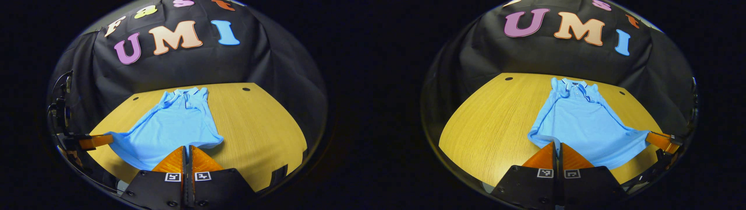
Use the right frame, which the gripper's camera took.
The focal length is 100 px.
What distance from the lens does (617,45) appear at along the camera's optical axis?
1.442 feet

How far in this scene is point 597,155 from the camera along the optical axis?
20.3 centimetres

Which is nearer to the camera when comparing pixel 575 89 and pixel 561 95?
pixel 561 95

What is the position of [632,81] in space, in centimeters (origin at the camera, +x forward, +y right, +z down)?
(68.2, 73.5, -27.8)

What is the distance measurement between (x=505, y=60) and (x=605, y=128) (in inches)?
29.29

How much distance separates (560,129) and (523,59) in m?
0.56

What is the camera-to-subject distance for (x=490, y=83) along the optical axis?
0.45m

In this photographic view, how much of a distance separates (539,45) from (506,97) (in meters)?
0.42

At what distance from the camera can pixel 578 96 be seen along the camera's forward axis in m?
0.44

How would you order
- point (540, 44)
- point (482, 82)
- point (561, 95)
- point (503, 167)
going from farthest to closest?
point (482, 82)
point (540, 44)
point (561, 95)
point (503, 167)

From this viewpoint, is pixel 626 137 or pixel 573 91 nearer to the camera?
pixel 626 137

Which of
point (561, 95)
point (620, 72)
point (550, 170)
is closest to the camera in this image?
point (550, 170)

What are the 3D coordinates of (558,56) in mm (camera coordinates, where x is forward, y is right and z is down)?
(533, -8, -370)

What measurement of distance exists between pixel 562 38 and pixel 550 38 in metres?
0.08

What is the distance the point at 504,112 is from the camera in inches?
11.61

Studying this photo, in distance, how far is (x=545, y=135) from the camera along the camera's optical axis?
0.815ft

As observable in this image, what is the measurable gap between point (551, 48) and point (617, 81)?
0.62 meters

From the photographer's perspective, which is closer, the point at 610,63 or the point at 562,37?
the point at 562,37

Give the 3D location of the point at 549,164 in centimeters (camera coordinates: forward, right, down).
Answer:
(8.1, -1.0, 7.0)

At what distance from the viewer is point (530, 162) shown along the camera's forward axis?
8.1cm

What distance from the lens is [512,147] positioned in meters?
0.20

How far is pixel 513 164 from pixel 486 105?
0.28 meters

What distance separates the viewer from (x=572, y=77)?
660 mm
